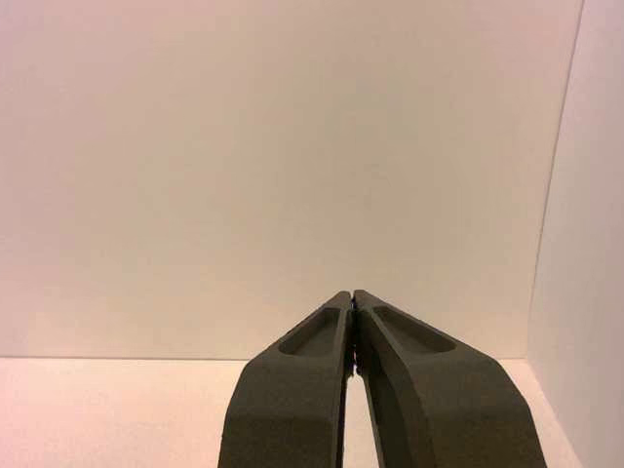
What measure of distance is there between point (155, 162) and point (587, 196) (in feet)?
1.842

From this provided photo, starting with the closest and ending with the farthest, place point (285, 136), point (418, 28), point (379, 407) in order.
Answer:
point (379, 407), point (418, 28), point (285, 136)

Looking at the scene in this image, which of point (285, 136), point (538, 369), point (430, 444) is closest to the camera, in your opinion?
point (430, 444)

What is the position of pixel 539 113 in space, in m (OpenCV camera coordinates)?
(0.295, -0.156, 0.520)

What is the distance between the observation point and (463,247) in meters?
0.591

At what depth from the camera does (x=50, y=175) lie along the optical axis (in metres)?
0.604

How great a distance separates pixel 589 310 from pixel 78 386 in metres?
0.743

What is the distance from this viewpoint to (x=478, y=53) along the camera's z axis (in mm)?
497

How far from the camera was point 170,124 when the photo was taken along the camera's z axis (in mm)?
564

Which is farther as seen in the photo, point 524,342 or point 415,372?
point 524,342

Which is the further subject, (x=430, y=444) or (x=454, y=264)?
(x=454, y=264)

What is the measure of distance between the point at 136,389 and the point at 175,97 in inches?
17.55

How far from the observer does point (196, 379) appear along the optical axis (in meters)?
0.668

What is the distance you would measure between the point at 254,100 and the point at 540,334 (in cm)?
52.4

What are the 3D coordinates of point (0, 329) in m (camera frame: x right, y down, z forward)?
(-0.514, 0.157, 0.706)

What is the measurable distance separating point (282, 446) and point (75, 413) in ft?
2.245

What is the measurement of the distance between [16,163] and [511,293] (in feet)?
2.439

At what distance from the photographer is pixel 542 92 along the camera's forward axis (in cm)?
51.0

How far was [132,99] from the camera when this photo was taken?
0.550 metres

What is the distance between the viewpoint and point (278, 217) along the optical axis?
597mm

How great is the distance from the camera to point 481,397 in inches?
2.79

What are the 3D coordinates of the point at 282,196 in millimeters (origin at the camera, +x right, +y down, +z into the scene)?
(-41, -53, 586)

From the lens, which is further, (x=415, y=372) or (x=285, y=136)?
(x=285, y=136)
